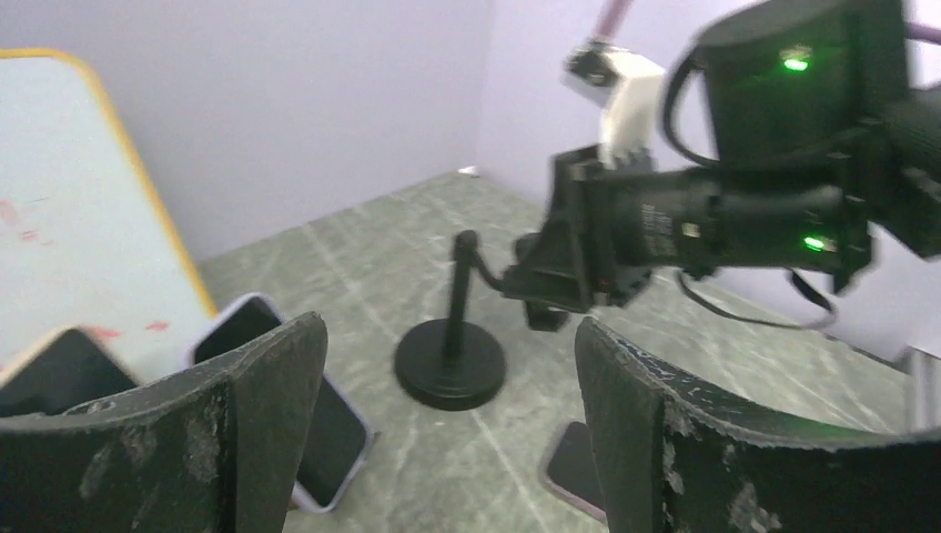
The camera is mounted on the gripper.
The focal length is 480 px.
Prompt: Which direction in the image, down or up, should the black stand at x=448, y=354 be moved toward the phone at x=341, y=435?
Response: Down.

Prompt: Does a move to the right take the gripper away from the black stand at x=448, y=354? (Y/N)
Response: Y.

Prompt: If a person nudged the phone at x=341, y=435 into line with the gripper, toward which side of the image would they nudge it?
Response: Right.

